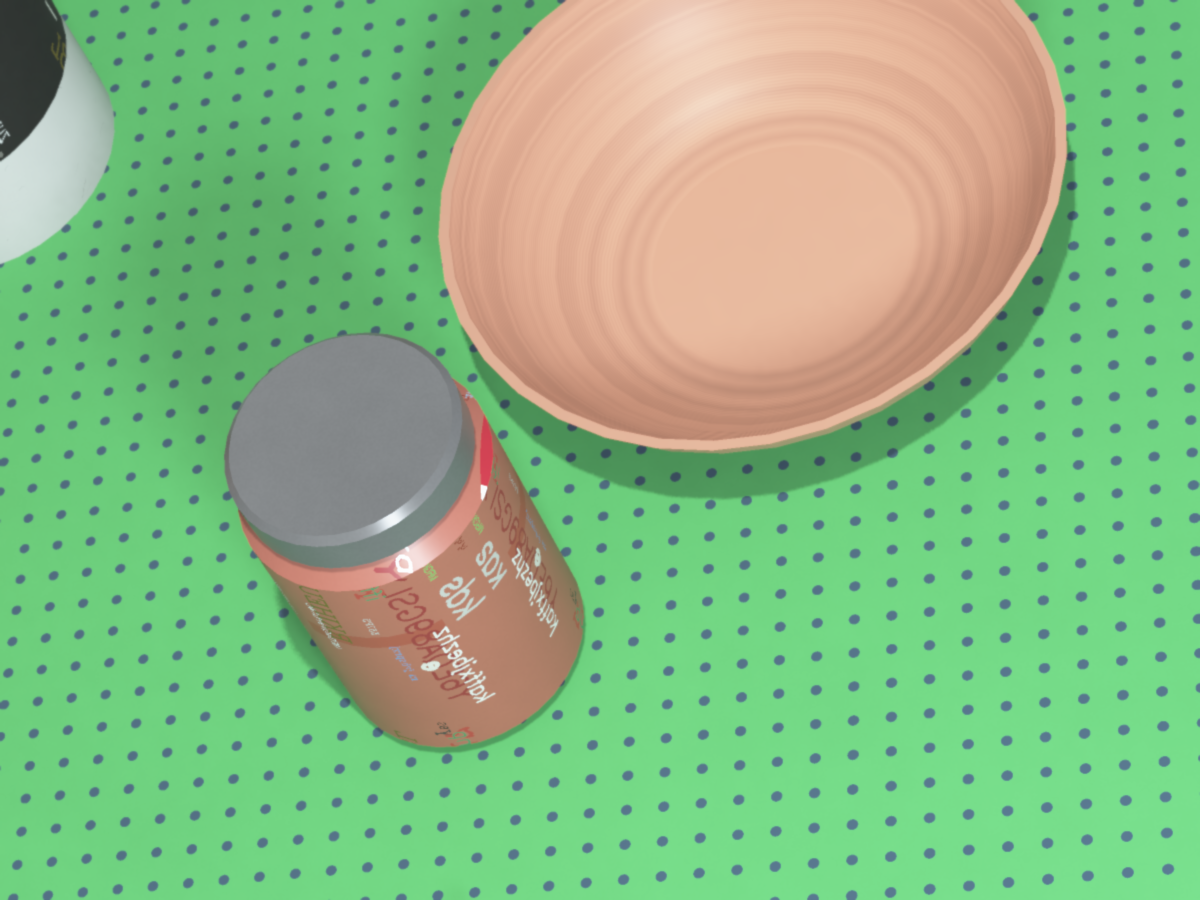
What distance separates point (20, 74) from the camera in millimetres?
1245

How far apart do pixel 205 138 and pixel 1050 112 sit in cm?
27.8

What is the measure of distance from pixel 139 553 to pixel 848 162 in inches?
9.18

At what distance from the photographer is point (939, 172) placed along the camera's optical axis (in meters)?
1.203

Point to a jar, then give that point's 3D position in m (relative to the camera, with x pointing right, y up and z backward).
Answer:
[403,539], at (-0.050, -0.023, -1.068)

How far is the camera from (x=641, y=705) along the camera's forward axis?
1145mm

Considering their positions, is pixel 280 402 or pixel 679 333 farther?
pixel 679 333

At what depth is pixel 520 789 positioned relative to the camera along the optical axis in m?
1.141

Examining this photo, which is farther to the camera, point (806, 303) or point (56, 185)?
point (56, 185)

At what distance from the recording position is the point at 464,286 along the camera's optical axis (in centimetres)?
118.3

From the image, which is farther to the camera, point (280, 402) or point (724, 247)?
point (724, 247)

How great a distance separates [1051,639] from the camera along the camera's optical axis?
3.677 ft

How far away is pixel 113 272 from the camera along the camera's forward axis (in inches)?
50.18

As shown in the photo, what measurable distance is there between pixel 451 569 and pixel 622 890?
102mm

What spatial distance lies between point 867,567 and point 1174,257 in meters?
0.125

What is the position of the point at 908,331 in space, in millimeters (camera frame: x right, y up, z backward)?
(86, 33, -1178)

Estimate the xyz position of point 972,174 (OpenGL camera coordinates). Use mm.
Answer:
(105, 78, -1194)

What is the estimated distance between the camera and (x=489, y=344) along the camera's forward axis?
3.831 ft
